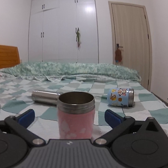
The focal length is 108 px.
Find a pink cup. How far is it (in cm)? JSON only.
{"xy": [76, 119], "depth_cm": 19.2}
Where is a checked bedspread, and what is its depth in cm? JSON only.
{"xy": [141, 117], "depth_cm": 28.8}
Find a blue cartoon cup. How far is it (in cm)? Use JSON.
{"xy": [120, 99], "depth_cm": 40.0}
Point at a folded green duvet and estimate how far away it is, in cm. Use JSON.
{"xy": [69, 70], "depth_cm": 112.5}
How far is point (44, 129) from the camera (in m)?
0.28
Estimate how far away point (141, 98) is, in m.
0.44
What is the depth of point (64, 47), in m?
2.29
